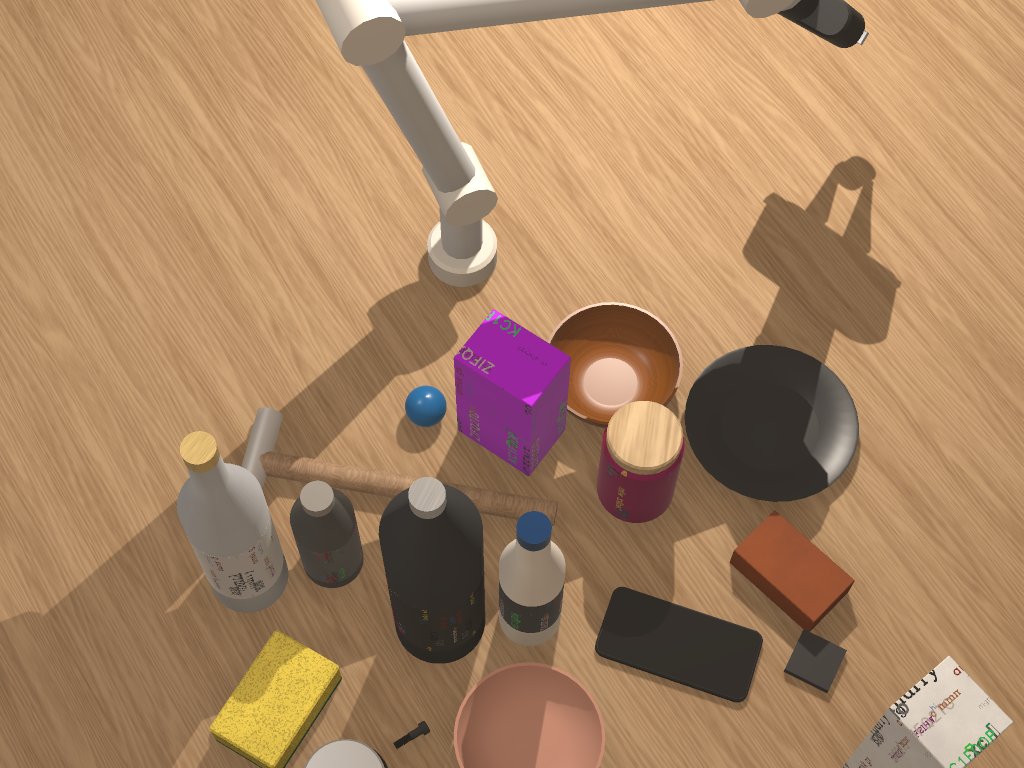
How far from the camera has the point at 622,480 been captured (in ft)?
4.986

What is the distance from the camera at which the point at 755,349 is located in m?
1.679

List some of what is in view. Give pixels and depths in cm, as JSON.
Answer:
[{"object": "box", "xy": [791, 571], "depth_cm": 154.7}]

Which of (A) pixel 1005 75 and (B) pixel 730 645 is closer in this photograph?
(B) pixel 730 645

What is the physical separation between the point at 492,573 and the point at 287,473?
229 millimetres

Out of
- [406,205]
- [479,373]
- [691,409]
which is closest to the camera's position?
[479,373]

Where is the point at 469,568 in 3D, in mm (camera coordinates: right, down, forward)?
(-36, 155, 1350)

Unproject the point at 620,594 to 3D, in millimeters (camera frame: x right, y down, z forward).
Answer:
(106, 205, 1563)

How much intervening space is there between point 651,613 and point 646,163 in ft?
1.748

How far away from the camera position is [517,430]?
1551mm

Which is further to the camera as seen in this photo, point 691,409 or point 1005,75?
point 1005,75

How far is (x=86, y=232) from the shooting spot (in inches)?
69.23

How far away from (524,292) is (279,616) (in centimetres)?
43.7

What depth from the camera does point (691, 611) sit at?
1.556 metres

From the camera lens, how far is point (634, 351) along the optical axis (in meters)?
1.687

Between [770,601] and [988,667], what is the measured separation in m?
0.215

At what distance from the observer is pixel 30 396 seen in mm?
1667

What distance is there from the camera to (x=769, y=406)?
5.453 feet
